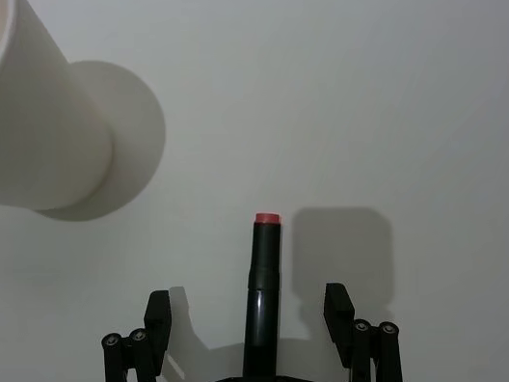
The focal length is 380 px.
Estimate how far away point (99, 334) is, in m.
0.191
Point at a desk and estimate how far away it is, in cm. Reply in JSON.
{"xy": [415, 99], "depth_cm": 21.4}
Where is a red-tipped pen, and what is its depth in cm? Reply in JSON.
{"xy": [260, 265], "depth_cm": 18.0}
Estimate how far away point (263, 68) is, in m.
0.219
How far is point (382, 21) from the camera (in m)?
0.224
